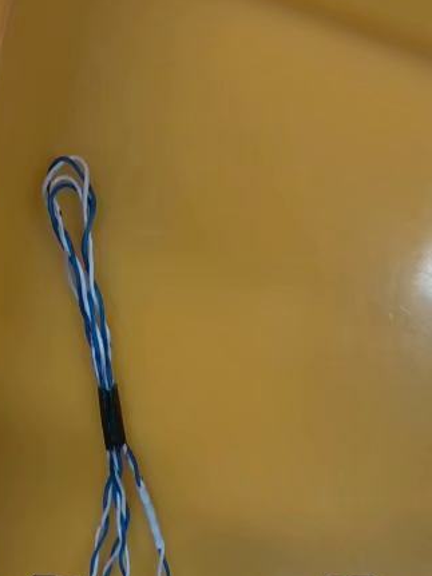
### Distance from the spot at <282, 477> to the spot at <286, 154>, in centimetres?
about 9.1 cm

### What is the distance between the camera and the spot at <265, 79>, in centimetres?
about 14.2 cm

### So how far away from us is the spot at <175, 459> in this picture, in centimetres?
about 14.8 cm

